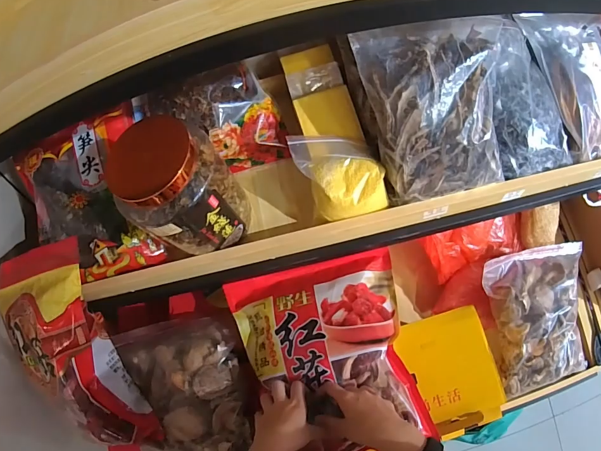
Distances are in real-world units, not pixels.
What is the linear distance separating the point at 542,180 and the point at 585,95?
17.9 centimetres

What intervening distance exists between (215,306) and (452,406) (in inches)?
18.21

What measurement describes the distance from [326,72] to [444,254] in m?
0.478

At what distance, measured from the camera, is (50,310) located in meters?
0.483

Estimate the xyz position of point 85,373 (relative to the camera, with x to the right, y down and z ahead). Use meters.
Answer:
(-0.355, 0.240, 0.534)

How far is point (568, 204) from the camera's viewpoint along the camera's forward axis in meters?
0.845

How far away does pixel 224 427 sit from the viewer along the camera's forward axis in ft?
1.738

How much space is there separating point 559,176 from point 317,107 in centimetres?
42.4

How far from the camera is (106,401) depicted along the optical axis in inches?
21.17

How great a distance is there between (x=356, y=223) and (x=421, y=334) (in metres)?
0.230

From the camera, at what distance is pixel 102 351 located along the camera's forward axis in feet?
1.962

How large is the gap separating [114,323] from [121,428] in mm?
354

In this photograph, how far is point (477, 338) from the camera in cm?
57.9

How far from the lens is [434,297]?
89.7 cm

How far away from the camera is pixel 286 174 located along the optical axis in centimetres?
65.5

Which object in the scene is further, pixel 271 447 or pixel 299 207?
pixel 299 207

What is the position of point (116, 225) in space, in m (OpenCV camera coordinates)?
(-0.305, -0.002, 0.597)

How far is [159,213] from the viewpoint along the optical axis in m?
0.495

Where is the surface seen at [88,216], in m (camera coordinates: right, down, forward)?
(-0.362, -0.019, 0.592)
